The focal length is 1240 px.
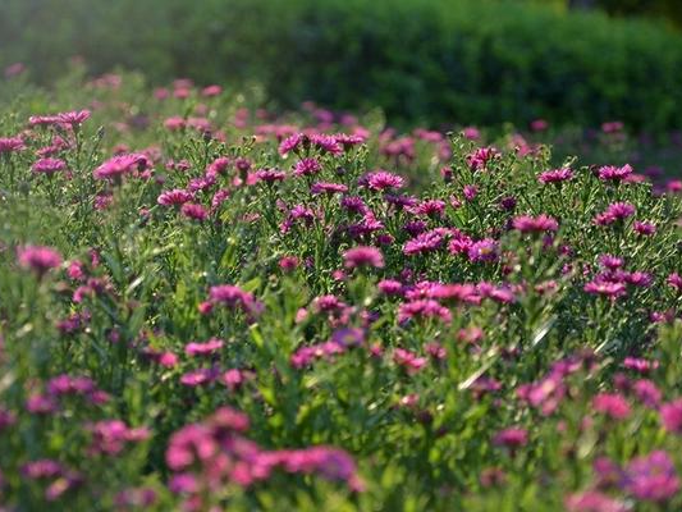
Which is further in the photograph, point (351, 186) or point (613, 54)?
point (613, 54)

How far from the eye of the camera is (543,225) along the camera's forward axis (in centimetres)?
457

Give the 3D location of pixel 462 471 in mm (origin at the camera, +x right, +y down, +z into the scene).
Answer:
(375, 666, 3831)

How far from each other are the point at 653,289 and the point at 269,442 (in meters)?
2.24

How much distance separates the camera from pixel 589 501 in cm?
291

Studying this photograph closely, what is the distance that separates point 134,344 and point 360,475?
1.26 metres

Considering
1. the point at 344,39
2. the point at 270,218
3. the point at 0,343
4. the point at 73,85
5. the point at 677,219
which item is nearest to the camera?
the point at 0,343

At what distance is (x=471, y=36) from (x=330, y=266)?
26.4 feet

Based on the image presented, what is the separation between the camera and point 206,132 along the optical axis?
579 cm

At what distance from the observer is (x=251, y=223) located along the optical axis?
17.9 ft

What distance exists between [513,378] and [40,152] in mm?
2485

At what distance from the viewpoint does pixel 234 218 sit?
193 inches

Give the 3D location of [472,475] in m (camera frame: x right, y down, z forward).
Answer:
(0.40, 0.66, 3.73)

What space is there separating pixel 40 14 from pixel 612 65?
5.97 meters

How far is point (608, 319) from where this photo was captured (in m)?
4.67

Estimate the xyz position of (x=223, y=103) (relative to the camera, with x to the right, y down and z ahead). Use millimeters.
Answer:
(-944, -1226, 9939)

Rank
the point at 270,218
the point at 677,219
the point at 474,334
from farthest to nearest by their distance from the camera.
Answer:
1. the point at 677,219
2. the point at 270,218
3. the point at 474,334

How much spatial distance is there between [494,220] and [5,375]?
109 inches

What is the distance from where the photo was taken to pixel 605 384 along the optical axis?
4.62 metres

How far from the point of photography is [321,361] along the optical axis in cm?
403

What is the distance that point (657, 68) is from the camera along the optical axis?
13876 mm
